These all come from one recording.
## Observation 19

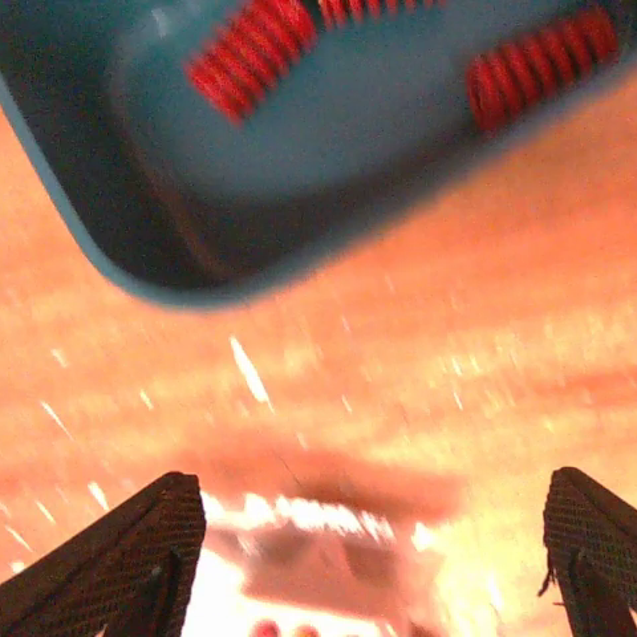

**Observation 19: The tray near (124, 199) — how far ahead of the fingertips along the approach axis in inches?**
~5.2 in

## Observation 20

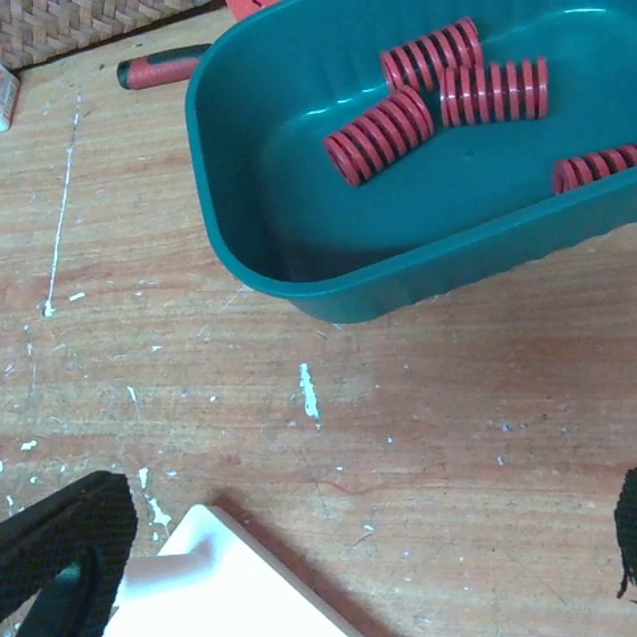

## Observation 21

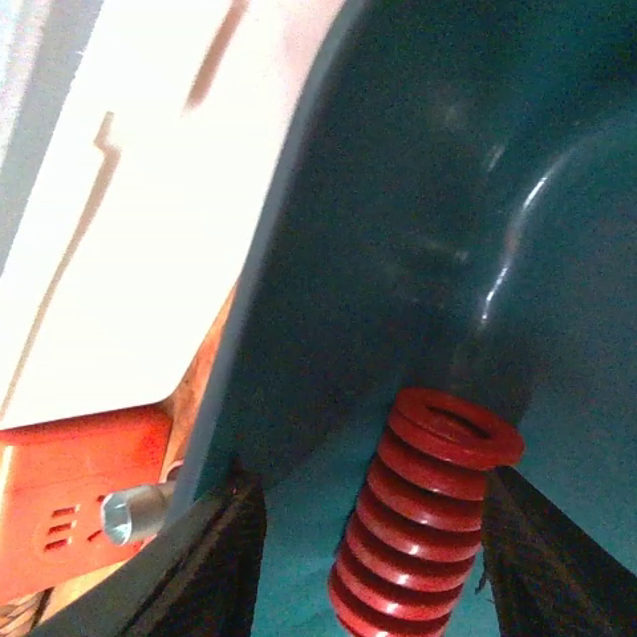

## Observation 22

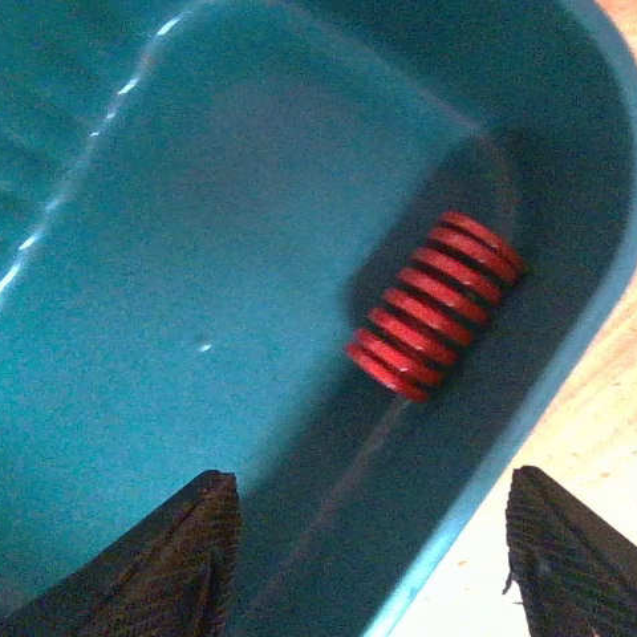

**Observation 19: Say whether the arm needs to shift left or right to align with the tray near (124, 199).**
left

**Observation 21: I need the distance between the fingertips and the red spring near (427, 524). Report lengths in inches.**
~0.5 in

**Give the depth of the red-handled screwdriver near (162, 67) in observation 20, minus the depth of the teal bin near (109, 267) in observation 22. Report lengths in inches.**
6.4 in

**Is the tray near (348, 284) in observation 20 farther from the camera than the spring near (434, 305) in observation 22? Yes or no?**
yes

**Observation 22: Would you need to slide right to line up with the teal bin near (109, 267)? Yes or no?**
no

